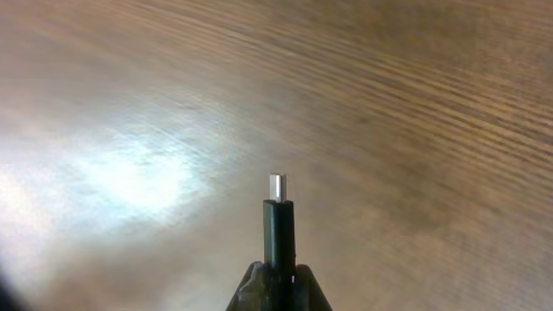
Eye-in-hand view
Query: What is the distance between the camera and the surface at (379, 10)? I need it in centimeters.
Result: 13.1 cm
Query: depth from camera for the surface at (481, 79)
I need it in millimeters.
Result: 115 mm
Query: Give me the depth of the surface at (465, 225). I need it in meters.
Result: 0.120 m
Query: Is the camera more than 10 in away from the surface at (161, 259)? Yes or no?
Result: no
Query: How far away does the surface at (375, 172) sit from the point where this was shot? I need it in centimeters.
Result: 13.6 cm
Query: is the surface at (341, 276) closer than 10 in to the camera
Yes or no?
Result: yes
